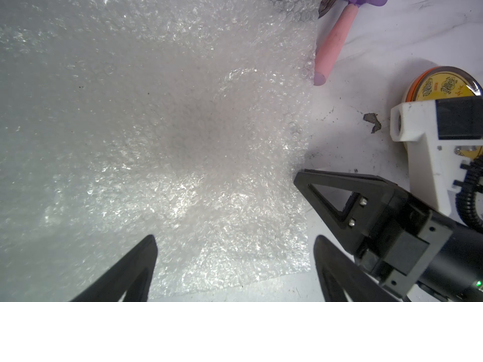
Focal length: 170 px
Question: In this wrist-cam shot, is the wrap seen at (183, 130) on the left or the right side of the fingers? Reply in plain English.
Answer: I'd say left.

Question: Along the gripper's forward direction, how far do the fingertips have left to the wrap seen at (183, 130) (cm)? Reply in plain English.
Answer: That'd be 9.8 cm.

